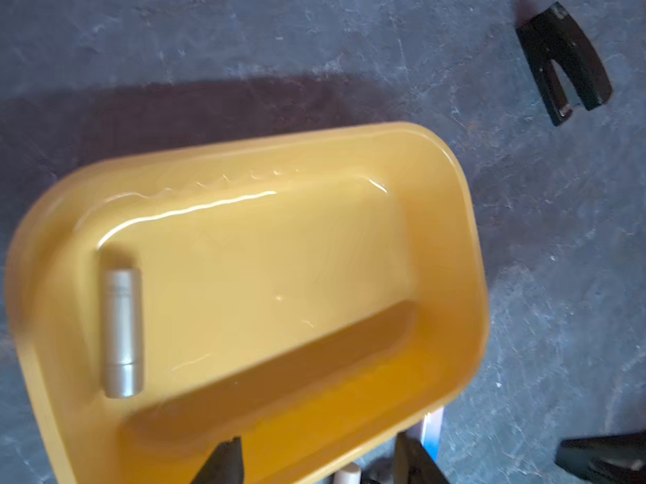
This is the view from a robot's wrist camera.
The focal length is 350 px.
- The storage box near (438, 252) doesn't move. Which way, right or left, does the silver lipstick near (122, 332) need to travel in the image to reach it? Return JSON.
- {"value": "right"}
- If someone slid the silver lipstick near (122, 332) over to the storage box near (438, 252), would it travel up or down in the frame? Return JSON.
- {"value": "up"}
